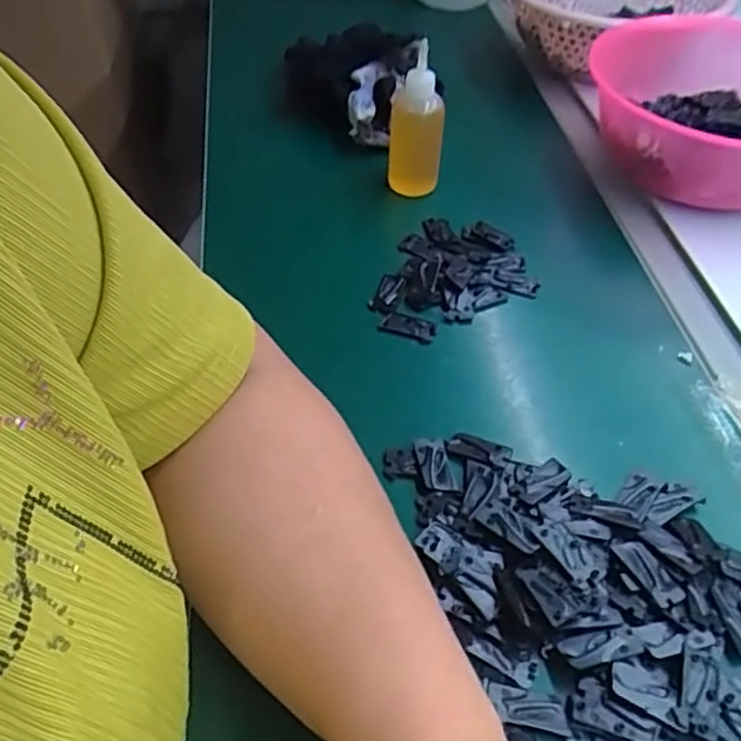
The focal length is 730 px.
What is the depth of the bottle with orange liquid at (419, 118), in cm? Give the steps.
Edges: (424, 38), (411, 198)
Physical span ≈ 11.9 cm
Span in pixels = √((424 − 411)² + (198 − 38)²) = 161 px
Distance from the camera = focal length × physical span / span in pixels = 730 × 11.9 / 161 = 54.0 cm
